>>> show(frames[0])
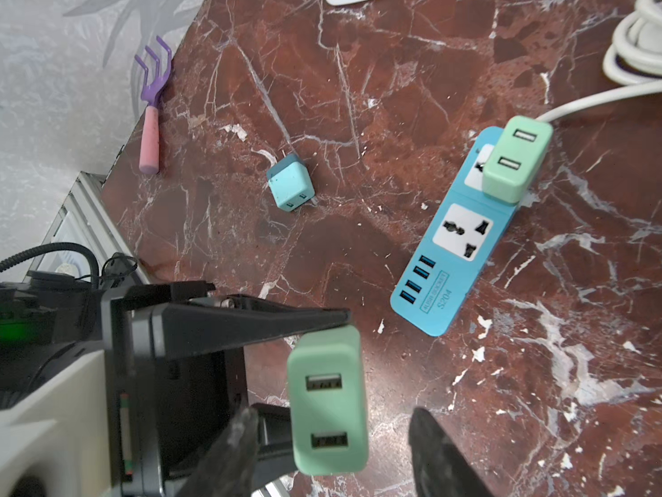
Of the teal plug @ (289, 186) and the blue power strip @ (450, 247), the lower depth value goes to the blue power strip.
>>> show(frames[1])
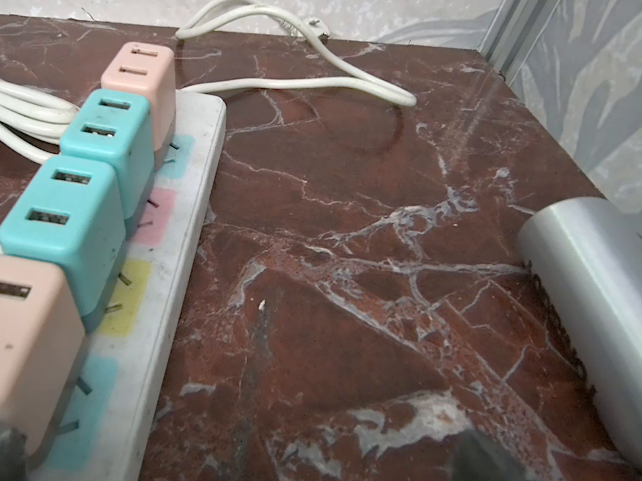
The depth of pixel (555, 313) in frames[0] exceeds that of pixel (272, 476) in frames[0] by 105 millimeters.
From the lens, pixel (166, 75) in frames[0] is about 490 millimeters away.
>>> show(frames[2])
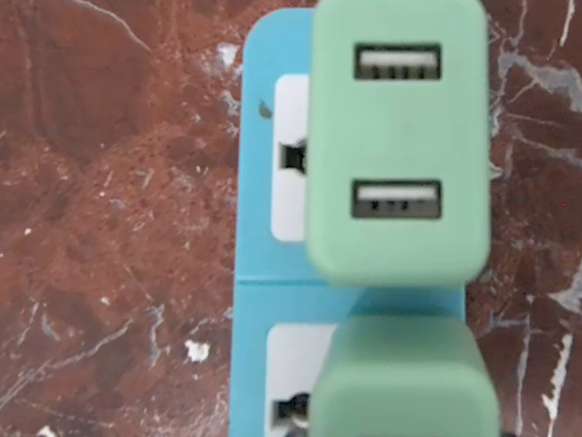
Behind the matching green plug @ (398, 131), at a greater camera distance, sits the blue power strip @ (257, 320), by 52 millimeters.
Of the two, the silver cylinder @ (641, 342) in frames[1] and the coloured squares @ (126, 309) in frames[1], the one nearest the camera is the coloured squares.
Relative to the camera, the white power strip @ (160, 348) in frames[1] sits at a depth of 153 millimeters.
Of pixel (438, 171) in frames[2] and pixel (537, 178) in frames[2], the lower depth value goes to pixel (438, 171) in frames[2].
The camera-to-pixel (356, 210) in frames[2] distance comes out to 84 millimeters.
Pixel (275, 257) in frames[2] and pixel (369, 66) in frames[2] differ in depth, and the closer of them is pixel (369, 66) in frames[2].
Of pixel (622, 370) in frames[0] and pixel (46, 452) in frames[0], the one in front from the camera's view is pixel (46, 452) in frames[0].
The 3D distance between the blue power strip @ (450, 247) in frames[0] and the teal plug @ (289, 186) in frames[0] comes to 173 millimeters.
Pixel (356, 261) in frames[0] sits 307 millimeters from the camera.
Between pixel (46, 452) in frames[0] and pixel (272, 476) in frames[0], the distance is 80 millimeters.
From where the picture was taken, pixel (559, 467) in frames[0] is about 217 millimeters away.
